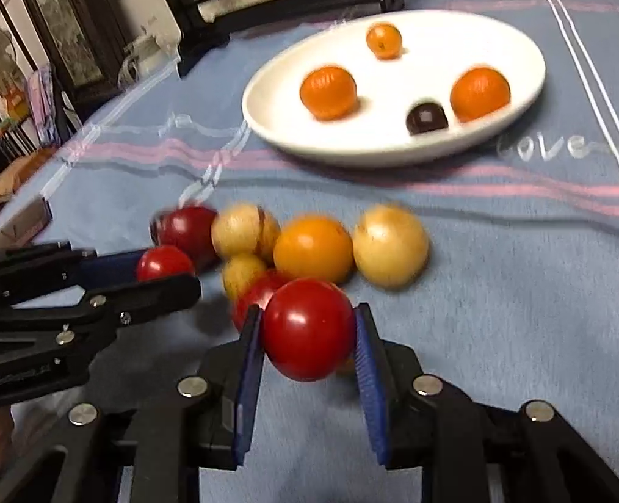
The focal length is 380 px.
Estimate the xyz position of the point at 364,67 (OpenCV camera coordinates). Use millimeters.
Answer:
(54, -181, 337)

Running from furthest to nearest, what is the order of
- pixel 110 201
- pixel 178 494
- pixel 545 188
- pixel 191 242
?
pixel 110 201 > pixel 191 242 > pixel 545 188 > pixel 178 494

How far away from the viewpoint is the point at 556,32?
272 mm

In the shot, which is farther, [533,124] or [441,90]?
[441,90]

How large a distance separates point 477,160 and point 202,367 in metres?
0.198

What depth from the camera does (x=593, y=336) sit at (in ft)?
0.412

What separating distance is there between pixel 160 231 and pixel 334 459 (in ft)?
0.535

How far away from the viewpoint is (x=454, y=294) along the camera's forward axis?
167 millimetres

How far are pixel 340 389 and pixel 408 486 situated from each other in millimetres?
53

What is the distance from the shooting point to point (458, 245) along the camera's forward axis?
0.183 metres

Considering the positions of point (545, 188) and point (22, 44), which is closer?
point (545, 188)

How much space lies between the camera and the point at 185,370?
187 millimetres

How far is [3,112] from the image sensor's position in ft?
6.878

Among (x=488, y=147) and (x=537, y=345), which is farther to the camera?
(x=488, y=147)

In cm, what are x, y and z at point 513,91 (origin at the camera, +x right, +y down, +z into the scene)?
(15.2, -11.6, 23.0)

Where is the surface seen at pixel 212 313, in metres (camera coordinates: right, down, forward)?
(-0.055, 0.036, 0.209)

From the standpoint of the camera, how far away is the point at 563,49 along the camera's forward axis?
9.91 inches

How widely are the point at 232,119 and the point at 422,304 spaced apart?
0.278 meters

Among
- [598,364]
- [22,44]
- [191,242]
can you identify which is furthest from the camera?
[22,44]

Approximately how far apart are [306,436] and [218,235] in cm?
11.6

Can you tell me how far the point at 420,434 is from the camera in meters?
0.070

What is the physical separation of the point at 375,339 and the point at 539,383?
0.085 metres

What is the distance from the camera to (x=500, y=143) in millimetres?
217
